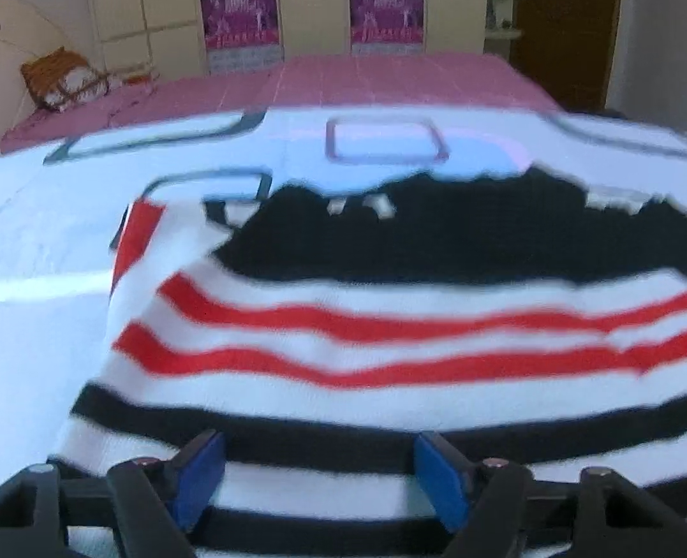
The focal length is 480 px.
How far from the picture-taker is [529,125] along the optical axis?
46.4cm

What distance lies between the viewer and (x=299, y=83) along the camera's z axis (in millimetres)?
1442

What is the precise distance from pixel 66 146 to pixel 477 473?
0.542 meters

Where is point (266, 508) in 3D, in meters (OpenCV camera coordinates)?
(-0.024, 0.074, 0.139)

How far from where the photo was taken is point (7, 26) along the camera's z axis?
1.207 metres

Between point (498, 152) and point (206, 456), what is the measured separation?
36.9cm

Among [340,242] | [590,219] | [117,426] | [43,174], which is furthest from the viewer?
[43,174]

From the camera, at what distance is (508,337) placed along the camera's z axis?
19.1cm

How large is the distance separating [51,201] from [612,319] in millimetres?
418

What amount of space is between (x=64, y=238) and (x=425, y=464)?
29.7 cm

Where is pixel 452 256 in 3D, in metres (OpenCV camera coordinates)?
(0.057, -0.013, 0.246)

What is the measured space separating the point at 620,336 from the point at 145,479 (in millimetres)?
202

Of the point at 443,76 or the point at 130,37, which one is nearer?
the point at 443,76

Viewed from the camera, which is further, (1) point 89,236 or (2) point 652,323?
(1) point 89,236

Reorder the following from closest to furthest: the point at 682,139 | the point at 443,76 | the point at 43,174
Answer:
the point at 43,174, the point at 682,139, the point at 443,76

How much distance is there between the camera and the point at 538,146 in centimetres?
41.5

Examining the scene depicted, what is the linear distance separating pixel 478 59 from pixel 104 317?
1.925 metres

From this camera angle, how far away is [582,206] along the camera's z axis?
0.313 metres

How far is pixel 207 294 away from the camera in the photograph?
0.218m

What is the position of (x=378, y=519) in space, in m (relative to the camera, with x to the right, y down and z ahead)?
(0.012, 0.076, 0.136)

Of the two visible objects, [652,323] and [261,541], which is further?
[652,323]

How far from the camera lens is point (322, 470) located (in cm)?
14.9

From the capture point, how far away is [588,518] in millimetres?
70
